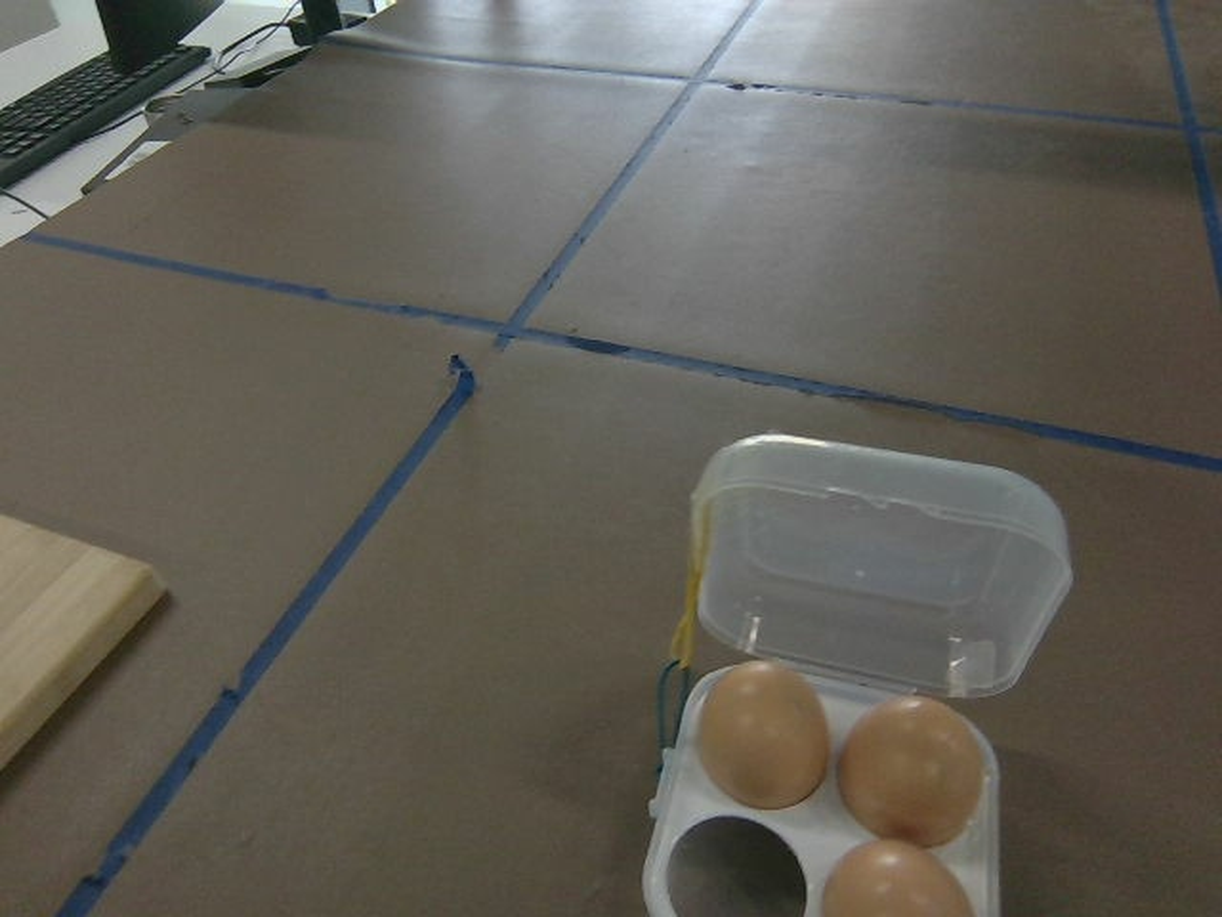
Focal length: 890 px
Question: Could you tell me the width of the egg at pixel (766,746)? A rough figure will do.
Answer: Around 4 cm

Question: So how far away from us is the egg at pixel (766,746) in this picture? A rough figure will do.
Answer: Around 27 cm

